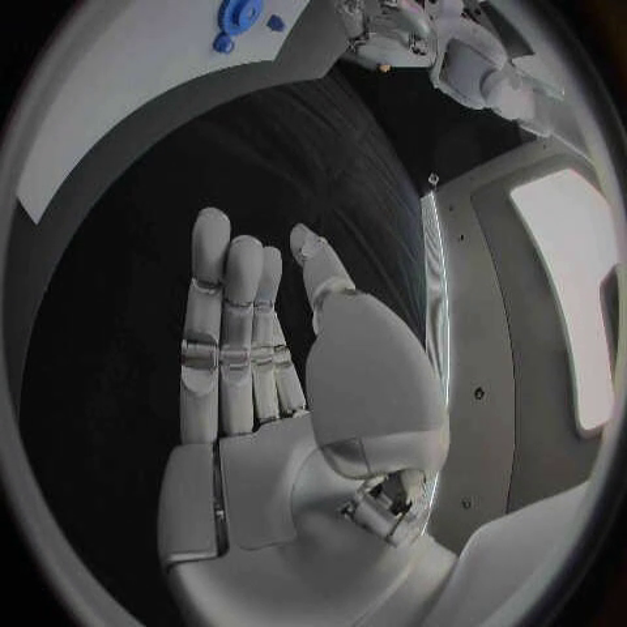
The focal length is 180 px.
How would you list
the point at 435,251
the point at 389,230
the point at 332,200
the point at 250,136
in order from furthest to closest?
1. the point at 435,251
2. the point at 389,230
3. the point at 332,200
4. the point at 250,136

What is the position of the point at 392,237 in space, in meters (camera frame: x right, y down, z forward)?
(0.694, -0.503, 1.315)

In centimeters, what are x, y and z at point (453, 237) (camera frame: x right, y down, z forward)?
(175.9, -73.7, 163.4)

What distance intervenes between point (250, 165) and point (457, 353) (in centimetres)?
200.3

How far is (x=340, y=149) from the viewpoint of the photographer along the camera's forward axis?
3.472ft

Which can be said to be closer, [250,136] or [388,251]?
[250,136]

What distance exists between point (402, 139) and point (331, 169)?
5.715ft

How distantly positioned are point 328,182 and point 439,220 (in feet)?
6.313

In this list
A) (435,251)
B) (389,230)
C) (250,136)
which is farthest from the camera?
(435,251)

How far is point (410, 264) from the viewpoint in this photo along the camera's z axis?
1471mm

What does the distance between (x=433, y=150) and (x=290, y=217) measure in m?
2.364

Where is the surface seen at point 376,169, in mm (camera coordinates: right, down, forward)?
(632, -1067, 1360)

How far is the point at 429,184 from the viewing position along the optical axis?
6.579ft

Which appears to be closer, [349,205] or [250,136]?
[250,136]

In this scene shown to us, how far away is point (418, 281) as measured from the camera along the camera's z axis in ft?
5.071

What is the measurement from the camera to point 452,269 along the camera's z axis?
1585 millimetres

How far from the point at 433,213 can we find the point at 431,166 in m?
0.552

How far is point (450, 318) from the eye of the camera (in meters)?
1.496

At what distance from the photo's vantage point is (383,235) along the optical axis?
1.224 meters

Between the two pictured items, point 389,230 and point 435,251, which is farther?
point 435,251

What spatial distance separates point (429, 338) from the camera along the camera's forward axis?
1.450 m

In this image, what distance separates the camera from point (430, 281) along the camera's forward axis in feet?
5.453

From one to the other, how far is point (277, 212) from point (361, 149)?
1.120 metres
